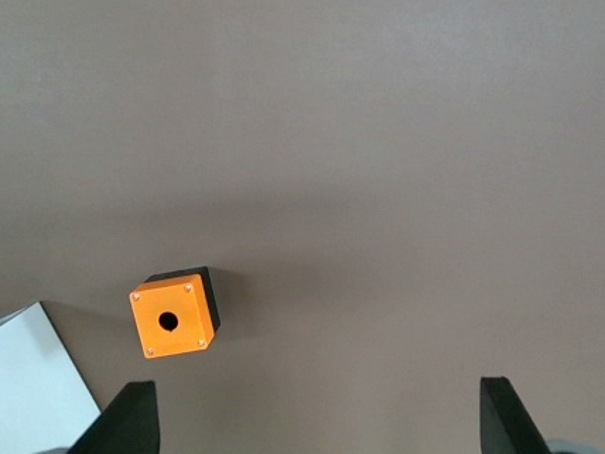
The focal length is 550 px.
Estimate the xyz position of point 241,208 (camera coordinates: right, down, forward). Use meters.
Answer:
(-0.070, -0.022, 0.647)

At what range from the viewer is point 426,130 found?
0.60 metres

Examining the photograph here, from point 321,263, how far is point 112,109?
29.8 cm

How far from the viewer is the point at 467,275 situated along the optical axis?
25.07 inches

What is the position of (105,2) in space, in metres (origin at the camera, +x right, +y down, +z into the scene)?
(-0.217, -0.249, 0.608)

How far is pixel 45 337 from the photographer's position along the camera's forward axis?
677mm

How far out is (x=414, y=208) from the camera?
625 mm

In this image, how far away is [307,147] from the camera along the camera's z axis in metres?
0.62

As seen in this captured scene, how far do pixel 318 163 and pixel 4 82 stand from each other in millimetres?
368

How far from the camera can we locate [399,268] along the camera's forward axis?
0.64 meters

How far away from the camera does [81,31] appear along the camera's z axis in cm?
61.9

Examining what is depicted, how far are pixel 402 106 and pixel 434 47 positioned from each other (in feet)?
0.24

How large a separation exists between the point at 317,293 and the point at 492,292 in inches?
8.21

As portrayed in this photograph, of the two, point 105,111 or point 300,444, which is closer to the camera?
point 105,111

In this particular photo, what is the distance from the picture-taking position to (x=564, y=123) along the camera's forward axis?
583 millimetres

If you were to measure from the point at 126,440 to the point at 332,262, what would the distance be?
0.52 metres

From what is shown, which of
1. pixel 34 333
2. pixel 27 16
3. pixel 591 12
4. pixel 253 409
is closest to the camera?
pixel 591 12

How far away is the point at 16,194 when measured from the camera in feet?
2.21

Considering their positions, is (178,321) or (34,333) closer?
(178,321)

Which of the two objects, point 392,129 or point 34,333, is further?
point 34,333

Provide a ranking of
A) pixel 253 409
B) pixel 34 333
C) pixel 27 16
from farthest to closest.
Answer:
1. pixel 253 409
2. pixel 34 333
3. pixel 27 16

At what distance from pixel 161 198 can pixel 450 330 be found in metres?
0.38

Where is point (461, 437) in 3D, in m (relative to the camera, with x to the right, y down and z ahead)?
(0.200, 0.264, 0.687)
